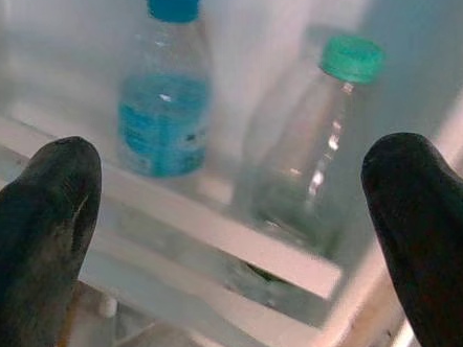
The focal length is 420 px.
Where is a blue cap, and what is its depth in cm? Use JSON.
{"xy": [171, 0], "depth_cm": 23.3}
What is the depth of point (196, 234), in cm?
25.7
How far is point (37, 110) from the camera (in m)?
0.361
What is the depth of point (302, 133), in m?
0.266
